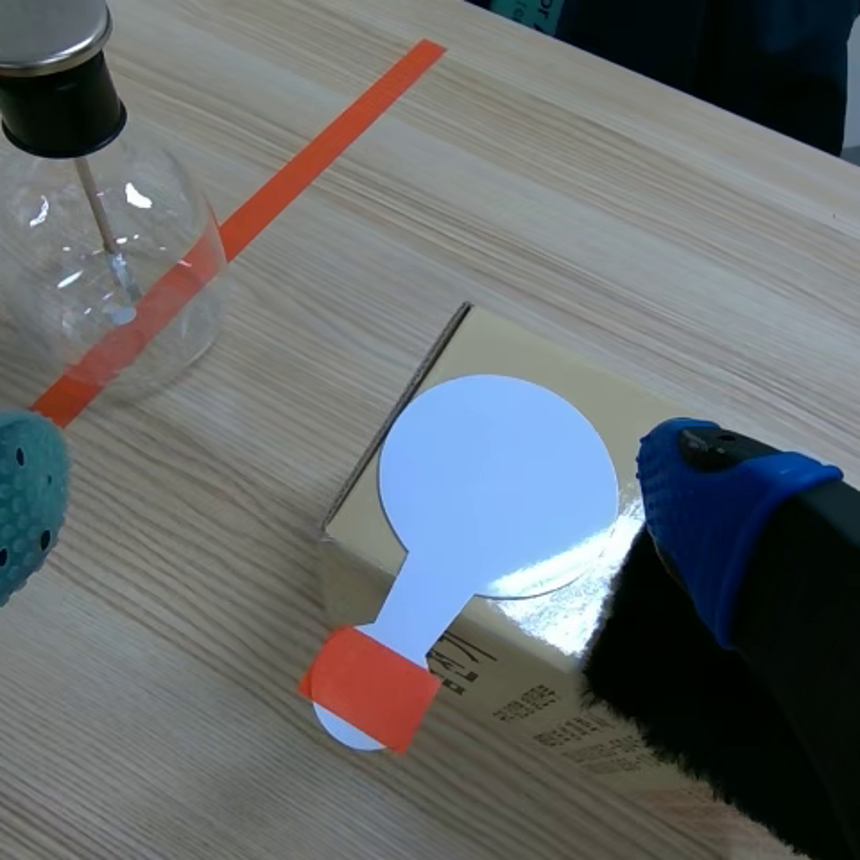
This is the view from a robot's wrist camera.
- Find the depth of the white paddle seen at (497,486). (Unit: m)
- 0.201 metres from the camera.
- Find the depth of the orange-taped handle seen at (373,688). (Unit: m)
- 0.171 metres from the camera.
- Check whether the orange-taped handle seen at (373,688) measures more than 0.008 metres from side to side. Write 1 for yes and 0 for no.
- 1
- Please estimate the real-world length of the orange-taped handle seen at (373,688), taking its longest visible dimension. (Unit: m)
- 0.030 metres.
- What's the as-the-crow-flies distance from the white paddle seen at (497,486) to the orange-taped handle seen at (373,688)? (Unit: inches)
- Approximately 2.6 inches.
